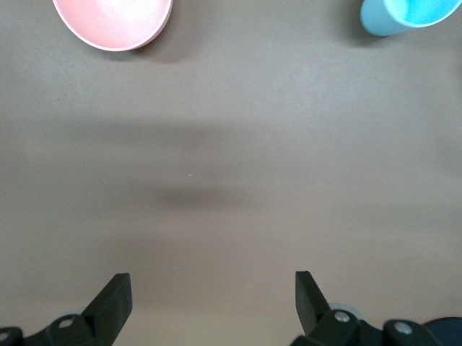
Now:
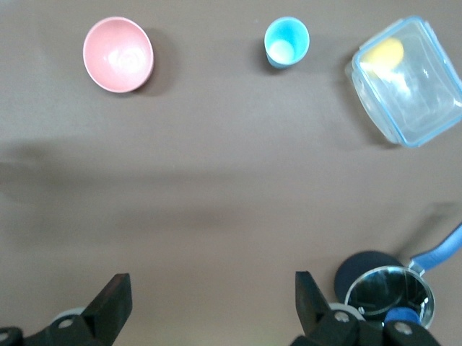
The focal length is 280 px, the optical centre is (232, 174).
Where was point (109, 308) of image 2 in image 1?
on the gripper
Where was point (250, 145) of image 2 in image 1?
[311, 155]
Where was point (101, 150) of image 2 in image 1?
[80, 140]
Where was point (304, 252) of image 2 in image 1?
[365, 309]
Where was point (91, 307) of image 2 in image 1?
on the gripper
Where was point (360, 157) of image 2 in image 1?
out of view
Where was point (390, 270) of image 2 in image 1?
out of view
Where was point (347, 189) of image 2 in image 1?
[445, 231]
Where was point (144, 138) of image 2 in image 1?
[147, 127]
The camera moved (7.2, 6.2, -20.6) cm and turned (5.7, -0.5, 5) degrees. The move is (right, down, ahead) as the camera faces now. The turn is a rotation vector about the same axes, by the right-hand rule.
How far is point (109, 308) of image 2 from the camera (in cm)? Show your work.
In image 1: it moves with the camera, so can't triangulate
Depth by eye ≈ 12.2 cm
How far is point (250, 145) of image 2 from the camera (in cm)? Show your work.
In image 1: (311, 155)
Lens distortion: small
Without the rotation = (311, 155) rotated by (-5.7, 0.5, -5) degrees = (313, 176)
Shift in x = 313 - 250 = 63 px
Pixels from centre = 313 - 232 = 81 px
Depth = (focal length * move right - pixels from centre * move ahead) / shift = (280 * 7.2 - 81 * (-20.6)) / 63 = (2016 - (-1668.6)) / 63 = 3684.6 / 63 = 58.5 cm
